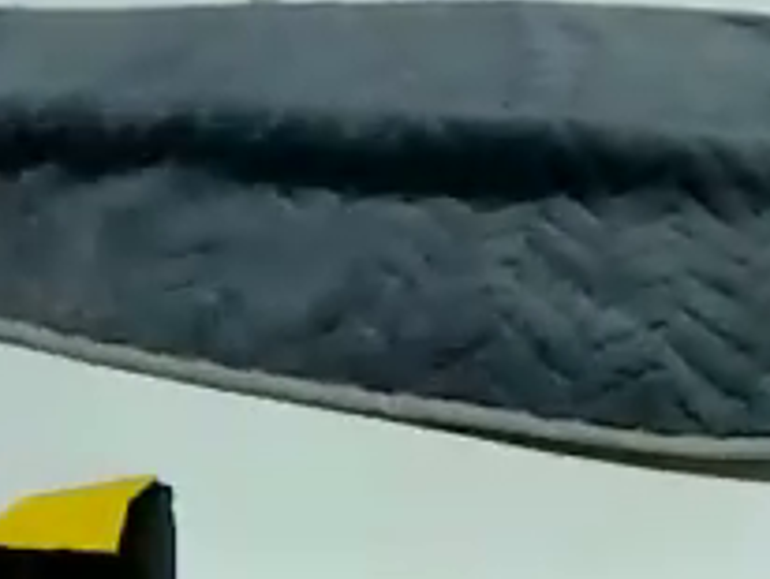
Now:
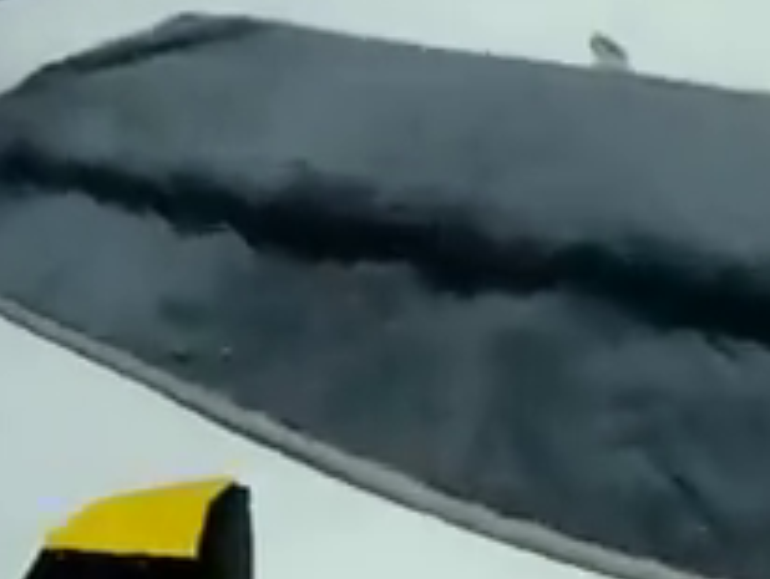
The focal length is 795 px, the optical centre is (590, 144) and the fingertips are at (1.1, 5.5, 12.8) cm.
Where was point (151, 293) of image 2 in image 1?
out of view
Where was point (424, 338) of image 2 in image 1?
[56, 217]
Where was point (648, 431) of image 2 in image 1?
[215, 264]
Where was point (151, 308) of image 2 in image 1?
out of view
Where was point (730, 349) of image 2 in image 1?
[297, 195]
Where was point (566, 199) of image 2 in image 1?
[173, 92]
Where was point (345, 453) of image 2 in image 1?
out of view
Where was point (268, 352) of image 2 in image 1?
out of view
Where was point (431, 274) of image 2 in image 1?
[71, 169]
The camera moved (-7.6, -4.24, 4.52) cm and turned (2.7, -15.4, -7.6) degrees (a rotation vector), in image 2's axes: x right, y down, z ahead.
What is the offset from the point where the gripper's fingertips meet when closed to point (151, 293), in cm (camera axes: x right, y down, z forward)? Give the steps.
Same point in image 1: out of view, so can't triangulate
Depth by eye ≈ 25.7 cm
Right of the camera ≈ -16.2 cm
Down from the camera ≈ 5.5 cm
Offset = (right, down, depth) − fingertips = (-16.2, 5.5, 25.7) − (1.1, 5.5, 12.8) = (-17.3, 0.0, 12.9) cm
If I closed now, would that point be between the fingertips? no
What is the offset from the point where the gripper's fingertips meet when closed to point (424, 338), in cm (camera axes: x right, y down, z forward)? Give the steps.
Same point in image 1: (56, 217)
Lens distortion: significant, but it mostly cancels in the depth
Corrected for the turn = (56, 217) rotated by (-2.7, 15.4, 7.6) degrees = (316, 194)
Parallax in y = 194 − 338 = -144 px
Pixels from centre = 194 − 144 = 50 px
Depth = (focal length × move down − pixels from centre × move ahead) ÷ parallax = (795 × (-4.24) − 50 × 4.52) ÷ (-144) = (-3370.8 − 226) ÷ (-144) = -3596.8 ÷ (-144) = 25.0 cm
Right of the camera ≈ -5.4 cm
Down from the camera ≈ 6.3 cm
Offset = (right, down, depth) − fingertips = (-5.4, 6.3, 25.0) − (1.1, 5.5, 12.8) = (-6.5, 0.8, 12.2) cm
If I closed now, would that point be between the fingertips? no
